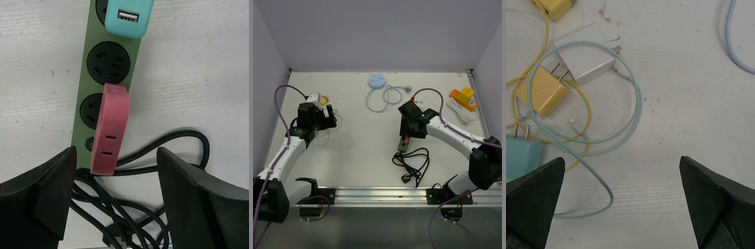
(1) How far ahead, along the approach direction, is the teal plug at [127, 18] from the gripper fingers? Measure in inches.
Solution: Close to 2.1 inches.
(2) In this wrist-cam shot, is the single green power strip at [84, 88] right of the fingers? Reply YES or NO.
Solution: NO
(3) In a straight line, how far is the pink plug at [110, 129] from the fingertips? Measure in inches.
Solution: 0.7 inches, roughly.
(4) How far is the teal plug at [127, 18] displaced sideways from the gripper fingers? Measure in inches.
Solution: Close to 0.3 inches to the right.
(5) Tell me whether the jaws would still fall short of the single green power strip at [84, 88] once pushed 3 inches along their axis. Reply YES or NO.
Solution: NO
